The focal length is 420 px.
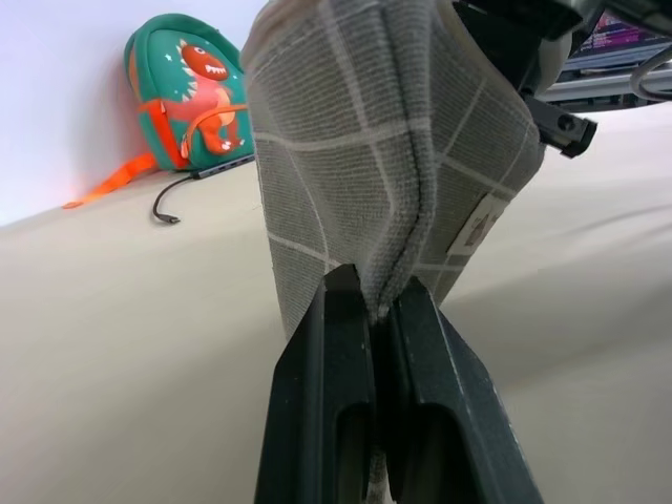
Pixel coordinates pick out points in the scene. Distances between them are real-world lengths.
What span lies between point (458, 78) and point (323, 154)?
34mm

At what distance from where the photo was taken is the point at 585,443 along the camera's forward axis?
0.130 m

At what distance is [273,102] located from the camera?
102mm

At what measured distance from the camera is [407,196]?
71 mm

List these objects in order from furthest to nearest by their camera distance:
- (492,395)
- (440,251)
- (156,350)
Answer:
1. (156,350)
2. (440,251)
3. (492,395)

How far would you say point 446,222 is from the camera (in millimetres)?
124

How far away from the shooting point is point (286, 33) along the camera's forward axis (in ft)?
0.281

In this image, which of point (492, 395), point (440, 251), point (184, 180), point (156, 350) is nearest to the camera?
point (492, 395)

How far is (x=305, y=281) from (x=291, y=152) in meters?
0.045

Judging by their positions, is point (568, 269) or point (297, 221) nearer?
point (297, 221)

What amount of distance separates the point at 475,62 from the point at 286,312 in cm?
10.1

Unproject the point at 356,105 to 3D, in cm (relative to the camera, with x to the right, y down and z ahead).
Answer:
(0.4, -2.8, 7.5)

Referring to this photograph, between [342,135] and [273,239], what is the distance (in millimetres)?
69

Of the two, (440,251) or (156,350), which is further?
(156,350)

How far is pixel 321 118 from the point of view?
8.7cm

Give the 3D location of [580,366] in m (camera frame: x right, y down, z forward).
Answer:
(0.095, 0.043, 0.159)

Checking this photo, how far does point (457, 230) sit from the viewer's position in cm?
13.0

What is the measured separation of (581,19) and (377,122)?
83 mm

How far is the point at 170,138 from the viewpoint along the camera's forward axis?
65.7cm

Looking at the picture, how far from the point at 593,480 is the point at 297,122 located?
129 millimetres

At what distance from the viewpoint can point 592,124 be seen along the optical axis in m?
0.142

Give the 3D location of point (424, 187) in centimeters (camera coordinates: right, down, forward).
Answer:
(1.5, -1.2, 7.1)

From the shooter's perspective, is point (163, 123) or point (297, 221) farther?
point (163, 123)
